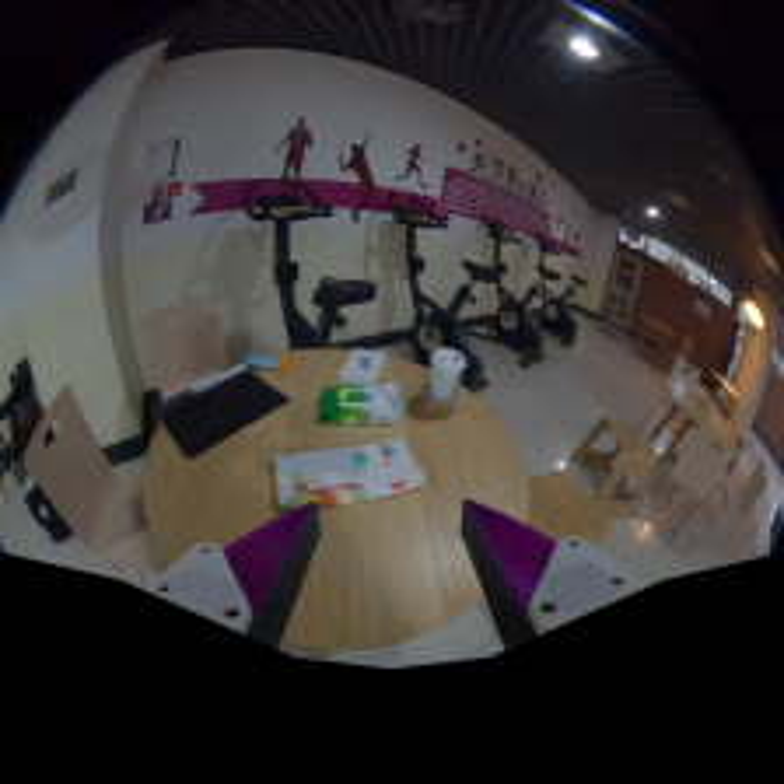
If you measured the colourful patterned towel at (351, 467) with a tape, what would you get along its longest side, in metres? 0.274
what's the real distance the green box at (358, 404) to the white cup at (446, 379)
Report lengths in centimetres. 22.9
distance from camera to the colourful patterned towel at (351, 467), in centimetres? 60.4
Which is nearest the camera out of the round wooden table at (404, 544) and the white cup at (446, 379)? round wooden table
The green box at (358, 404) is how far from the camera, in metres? 0.746
